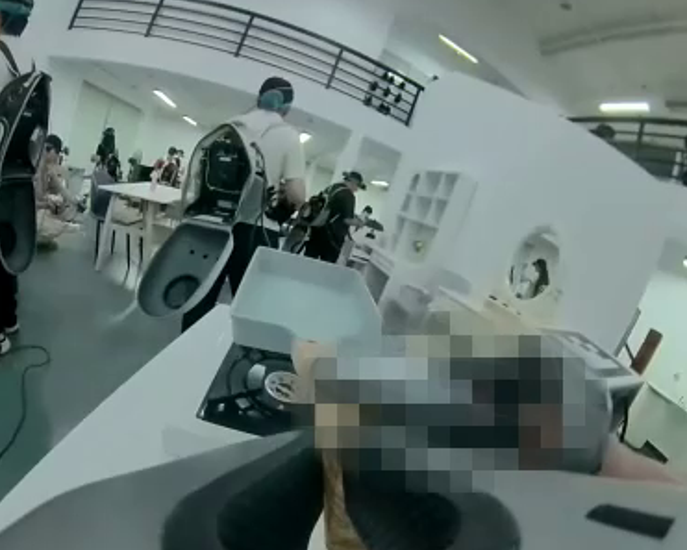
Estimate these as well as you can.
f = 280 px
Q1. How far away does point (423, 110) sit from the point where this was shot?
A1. 13.5ft, roughly.

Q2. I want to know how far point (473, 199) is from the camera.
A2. Close to 9.4ft.

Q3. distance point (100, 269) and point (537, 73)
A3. Around 24.0ft, point to point.

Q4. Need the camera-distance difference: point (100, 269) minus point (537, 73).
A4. Depth difference is -7.3ft.

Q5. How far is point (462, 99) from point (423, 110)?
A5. 2.9ft or so.

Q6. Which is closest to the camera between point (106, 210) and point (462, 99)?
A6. I'd say point (106, 210).

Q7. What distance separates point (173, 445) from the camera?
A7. 0.9ft.

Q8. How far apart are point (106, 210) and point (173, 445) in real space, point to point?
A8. Straight line: 8.0ft.

